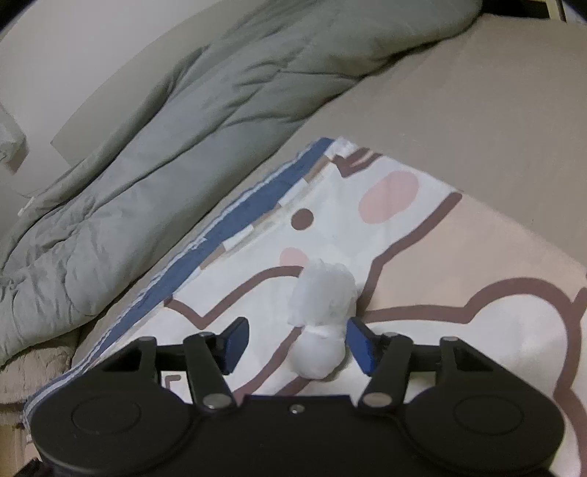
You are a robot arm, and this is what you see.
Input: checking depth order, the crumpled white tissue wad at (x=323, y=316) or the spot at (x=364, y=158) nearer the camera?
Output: the crumpled white tissue wad at (x=323, y=316)
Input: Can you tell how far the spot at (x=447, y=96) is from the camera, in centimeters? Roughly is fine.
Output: 31 cm
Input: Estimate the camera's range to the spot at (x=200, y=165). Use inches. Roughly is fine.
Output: 17 in
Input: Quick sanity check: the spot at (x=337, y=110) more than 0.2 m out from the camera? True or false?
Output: true
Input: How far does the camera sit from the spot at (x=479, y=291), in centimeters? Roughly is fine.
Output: 15 cm
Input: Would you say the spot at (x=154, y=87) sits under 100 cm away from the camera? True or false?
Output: true
